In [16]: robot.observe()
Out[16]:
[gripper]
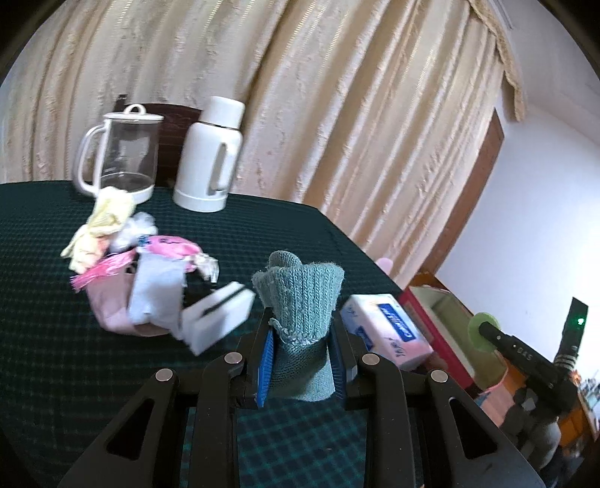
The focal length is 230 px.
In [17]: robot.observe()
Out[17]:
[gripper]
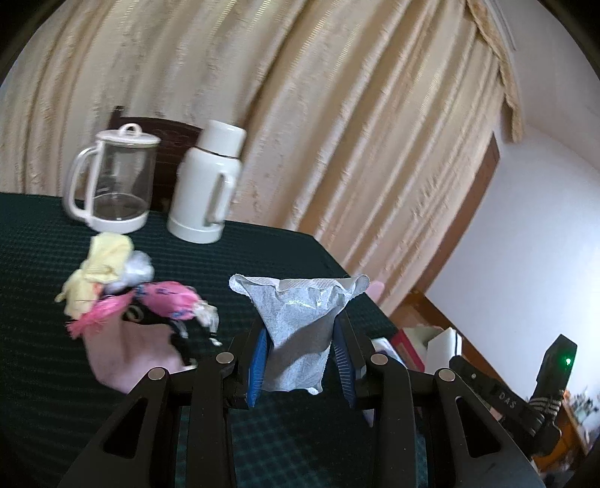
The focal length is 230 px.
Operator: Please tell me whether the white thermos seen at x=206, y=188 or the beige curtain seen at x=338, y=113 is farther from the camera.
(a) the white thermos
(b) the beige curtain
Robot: b
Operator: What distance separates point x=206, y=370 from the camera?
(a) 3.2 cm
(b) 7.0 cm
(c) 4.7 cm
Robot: b
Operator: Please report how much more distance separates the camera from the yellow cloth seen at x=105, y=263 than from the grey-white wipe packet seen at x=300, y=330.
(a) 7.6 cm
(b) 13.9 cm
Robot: a
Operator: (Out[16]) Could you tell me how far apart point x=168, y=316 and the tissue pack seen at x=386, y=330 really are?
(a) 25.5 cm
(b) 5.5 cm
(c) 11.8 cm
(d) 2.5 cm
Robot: a
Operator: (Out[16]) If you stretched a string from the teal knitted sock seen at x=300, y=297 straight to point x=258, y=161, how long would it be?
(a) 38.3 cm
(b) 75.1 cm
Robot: b
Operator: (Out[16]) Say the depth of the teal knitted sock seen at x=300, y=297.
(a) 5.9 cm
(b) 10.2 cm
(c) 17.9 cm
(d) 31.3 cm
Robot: b
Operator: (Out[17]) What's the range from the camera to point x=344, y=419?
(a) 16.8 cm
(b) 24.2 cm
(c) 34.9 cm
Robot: b
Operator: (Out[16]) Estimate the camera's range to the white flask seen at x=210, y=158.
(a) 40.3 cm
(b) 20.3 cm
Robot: a
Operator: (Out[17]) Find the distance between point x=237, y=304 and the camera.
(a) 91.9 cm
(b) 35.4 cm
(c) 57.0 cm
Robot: b
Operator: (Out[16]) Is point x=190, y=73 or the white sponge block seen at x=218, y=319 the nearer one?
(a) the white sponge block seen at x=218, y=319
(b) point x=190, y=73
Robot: a
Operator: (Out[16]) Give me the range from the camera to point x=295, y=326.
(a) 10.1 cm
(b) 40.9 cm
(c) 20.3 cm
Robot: a
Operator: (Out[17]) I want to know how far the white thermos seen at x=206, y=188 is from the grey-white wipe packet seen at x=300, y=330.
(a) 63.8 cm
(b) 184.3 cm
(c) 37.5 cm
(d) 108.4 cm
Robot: c
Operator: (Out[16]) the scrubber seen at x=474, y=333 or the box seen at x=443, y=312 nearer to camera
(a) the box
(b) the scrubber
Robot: b
